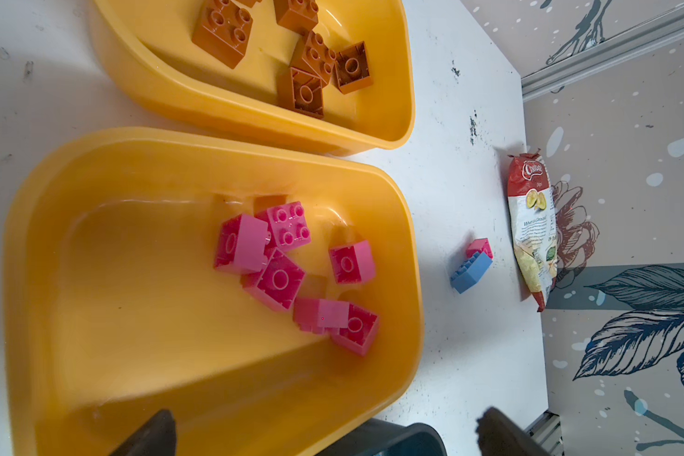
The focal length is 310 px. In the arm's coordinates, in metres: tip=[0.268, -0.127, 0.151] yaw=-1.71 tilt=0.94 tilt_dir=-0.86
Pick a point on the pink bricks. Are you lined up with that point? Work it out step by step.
Pink bricks: at (279, 281)
Going straight down, the gripper lands at: (179, 364)
Offset right in the image ~ 0.058 m
Offset up in the image ~ 0.049 m
Image right, in the arm's axes = (cos(yaw), sin(yaw)) = (cos(-1.71), sin(-1.71)) = (-0.139, -0.990)
Image up, in the arm's axes = (-sin(yaw), cos(yaw)) = (0.990, -0.139)
Move = offset right * image right + offset up * image up = 0.058 * (-0.139, -0.990) + 0.049 * (0.990, -0.139) = (0.040, -0.064) m
Target = tip + move = (0.268, -0.127) + (0.040, -0.064) = (0.308, -0.191) m
Distance to move = sqrt(0.040**2 + (-0.064)**2) = 0.075 m
Lined up (within 0.02 m)? 0.075 >= 0.02, so no
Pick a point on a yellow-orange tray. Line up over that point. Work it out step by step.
Yellow-orange tray: at (27, 262)
Going straight down, the gripper lands at: (179, 364)
Offset right in the image ~ -0.073 m
Offset up in the image ~ 0.046 m
Image right, in the arm's axes = (cos(yaw), sin(yaw)) = (cos(-1.71), sin(-1.71)) = (-0.139, -0.990)
Image up, in the arm's axes = (-sin(yaw), cos(yaw)) = (0.990, -0.139)
Move = offset right * image right + offset up * image up = -0.073 * (-0.139, -0.990) + 0.046 * (0.990, -0.139) = (0.056, 0.066) m
Target = tip + move = (0.268, -0.127) + (0.056, 0.066) = (0.324, -0.061) m
Distance to move = sqrt(0.056**2 + 0.066**2) = 0.087 m
Lined up before the move (within 0.02 m)? 0.087 >= 0.02, so no
